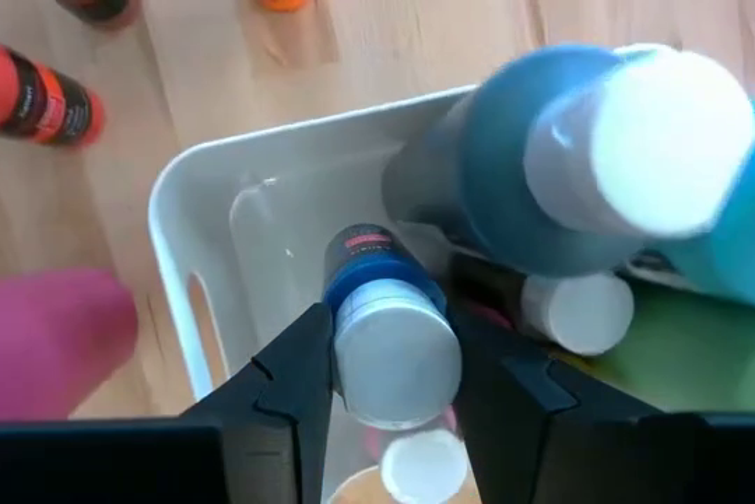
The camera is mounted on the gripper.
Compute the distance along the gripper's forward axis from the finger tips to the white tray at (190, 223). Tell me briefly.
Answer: Roughly 6.7 cm.
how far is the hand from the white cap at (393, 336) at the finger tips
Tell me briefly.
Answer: My estimate: 2.1 cm.
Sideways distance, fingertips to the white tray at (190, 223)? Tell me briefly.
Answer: It's 7.3 cm to the left.
